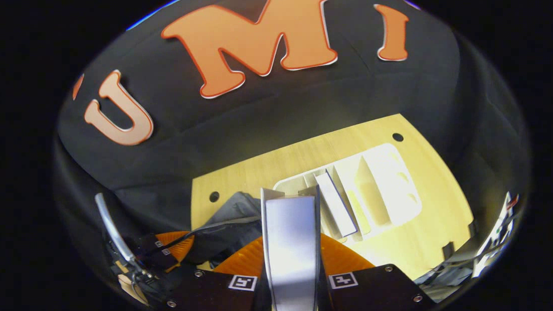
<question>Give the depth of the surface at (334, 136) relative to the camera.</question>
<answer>The surface at (334, 136) sits about 65.3 cm away.</answer>
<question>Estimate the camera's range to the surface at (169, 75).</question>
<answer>26.1 cm.</answer>
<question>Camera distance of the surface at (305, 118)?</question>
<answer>Depth: 53.2 cm.</answer>
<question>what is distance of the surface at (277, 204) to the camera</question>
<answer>It's 9.5 cm away.</answer>
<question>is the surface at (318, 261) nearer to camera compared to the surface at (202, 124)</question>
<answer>Yes.</answer>
